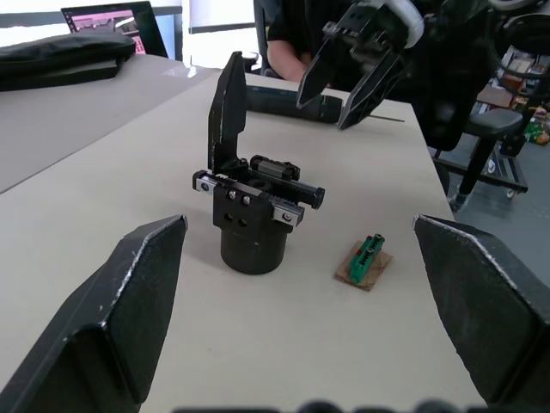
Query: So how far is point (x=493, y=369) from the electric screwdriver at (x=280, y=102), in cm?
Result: approx. 48 cm
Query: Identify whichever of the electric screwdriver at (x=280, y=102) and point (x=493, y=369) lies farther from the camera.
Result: the electric screwdriver at (x=280, y=102)
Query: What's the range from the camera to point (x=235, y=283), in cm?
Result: approx. 23 cm
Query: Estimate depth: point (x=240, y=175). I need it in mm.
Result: approx. 234 mm
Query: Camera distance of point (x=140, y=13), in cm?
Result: approx. 100 cm
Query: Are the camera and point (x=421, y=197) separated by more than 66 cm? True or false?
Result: false
